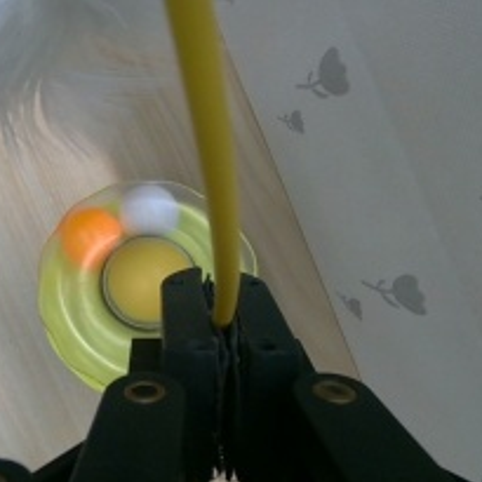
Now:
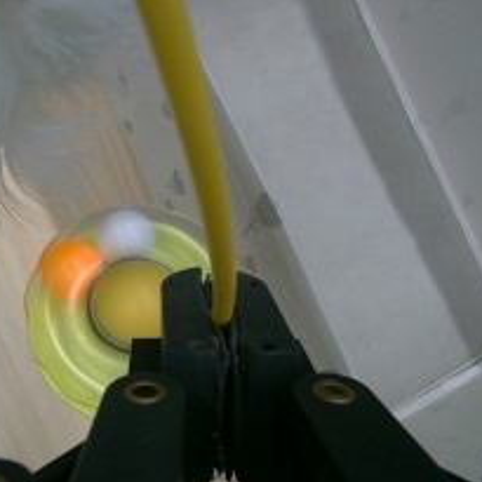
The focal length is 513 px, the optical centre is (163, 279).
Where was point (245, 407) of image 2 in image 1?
on the gripper
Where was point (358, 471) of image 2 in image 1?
on the gripper
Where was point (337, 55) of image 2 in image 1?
out of view
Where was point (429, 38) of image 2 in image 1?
out of view
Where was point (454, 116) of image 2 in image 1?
out of view
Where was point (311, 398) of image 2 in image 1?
on the gripper
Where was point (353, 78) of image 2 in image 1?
out of view
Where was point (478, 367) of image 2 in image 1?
out of view
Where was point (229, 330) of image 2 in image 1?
on the gripper
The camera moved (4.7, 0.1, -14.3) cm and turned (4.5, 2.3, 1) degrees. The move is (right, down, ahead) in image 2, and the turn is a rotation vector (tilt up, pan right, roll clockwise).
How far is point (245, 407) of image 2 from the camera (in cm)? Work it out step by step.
Match in image 1: it moves with the camera, so can't triangulate
Depth by eye: about 8.3 cm
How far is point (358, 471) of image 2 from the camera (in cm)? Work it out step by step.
Match in image 1: it moves with the camera, so can't triangulate
Depth by eye: about 5.9 cm
